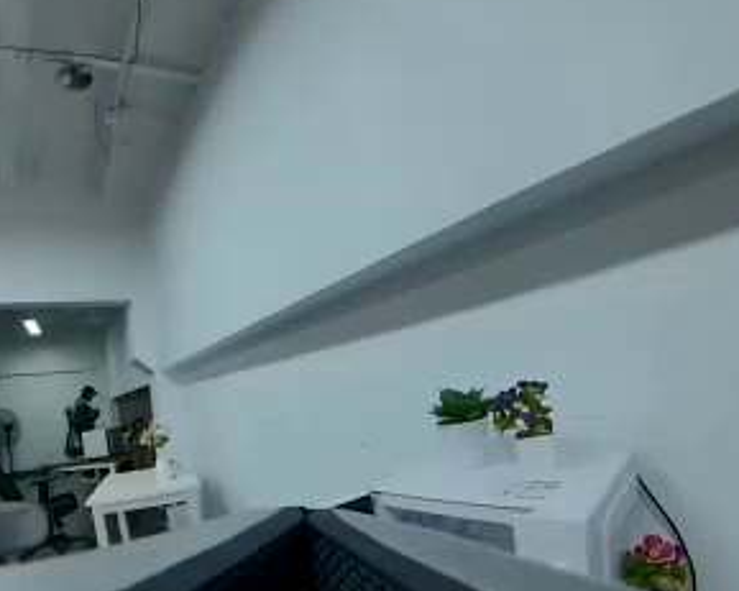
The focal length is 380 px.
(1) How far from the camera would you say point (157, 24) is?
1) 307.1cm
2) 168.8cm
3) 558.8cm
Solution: 2)
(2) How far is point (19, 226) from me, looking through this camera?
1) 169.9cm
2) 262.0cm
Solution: 2)
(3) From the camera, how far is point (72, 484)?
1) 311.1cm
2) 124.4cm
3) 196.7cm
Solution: 1)
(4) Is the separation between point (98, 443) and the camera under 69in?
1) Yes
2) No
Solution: 2)
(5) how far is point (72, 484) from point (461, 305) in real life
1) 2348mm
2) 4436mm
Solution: 2)
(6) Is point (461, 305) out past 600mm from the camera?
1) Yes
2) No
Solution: 1)
